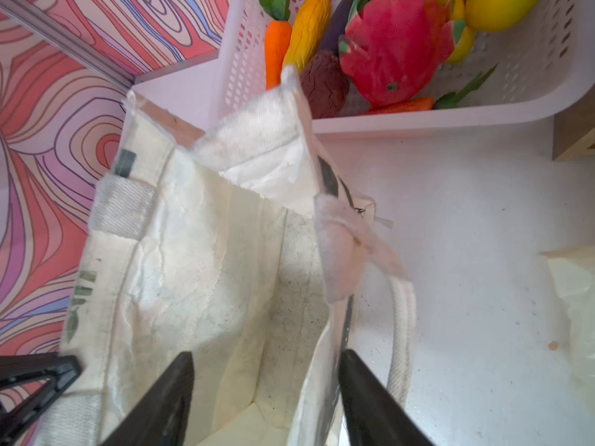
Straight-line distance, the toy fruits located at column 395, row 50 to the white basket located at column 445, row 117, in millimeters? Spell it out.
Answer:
Seventy-nine millimetres.
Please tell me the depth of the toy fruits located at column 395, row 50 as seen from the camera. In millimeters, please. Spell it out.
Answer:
Two hundred forty-one millimetres.
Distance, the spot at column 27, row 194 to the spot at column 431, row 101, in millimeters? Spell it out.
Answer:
Seven hundred sixty-seven millimetres.
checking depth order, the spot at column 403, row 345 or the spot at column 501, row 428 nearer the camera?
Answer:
The spot at column 403, row 345.
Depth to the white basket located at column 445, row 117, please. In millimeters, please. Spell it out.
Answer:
Two hundred sixteen millimetres.
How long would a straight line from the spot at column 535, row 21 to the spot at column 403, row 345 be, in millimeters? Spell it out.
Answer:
Three hundred twelve millimetres.
